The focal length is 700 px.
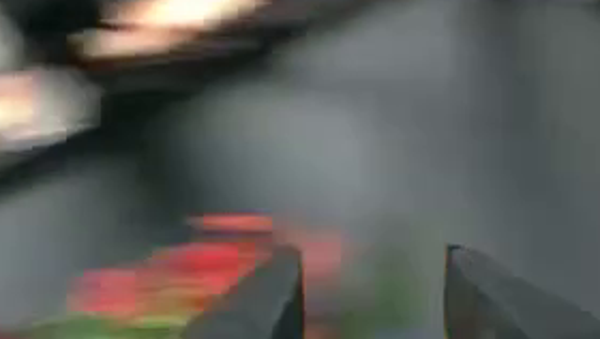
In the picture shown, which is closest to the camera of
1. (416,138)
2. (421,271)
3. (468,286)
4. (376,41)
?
(468,286)

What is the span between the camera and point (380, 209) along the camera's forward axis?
43.6cm

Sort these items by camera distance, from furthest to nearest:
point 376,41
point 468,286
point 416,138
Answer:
point 376,41, point 416,138, point 468,286

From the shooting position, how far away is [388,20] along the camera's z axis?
572 mm

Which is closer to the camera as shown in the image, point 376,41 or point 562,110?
point 562,110

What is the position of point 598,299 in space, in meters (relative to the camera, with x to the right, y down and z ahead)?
(0.148, 0.064, 0.341)

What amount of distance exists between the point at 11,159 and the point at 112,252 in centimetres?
17.9

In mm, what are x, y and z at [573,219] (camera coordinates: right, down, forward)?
(150, 28, 378)

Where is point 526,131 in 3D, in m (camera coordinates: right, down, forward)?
(0.143, -0.024, 0.435)

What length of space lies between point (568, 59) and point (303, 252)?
22.2cm

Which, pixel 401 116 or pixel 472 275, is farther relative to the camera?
pixel 401 116

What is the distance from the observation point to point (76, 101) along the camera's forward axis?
612mm

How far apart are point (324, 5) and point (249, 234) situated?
23.9cm

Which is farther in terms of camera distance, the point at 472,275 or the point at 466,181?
the point at 466,181

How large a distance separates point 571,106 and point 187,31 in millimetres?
360

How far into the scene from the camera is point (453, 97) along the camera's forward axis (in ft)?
1.575

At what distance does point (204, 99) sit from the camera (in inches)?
23.24

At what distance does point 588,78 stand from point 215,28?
333 millimetres

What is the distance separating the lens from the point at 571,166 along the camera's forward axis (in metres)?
0.404

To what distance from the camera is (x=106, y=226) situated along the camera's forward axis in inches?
20.64

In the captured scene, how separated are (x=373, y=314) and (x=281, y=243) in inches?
3.44

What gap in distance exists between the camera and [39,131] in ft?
2.043

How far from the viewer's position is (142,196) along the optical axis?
53.3 cm
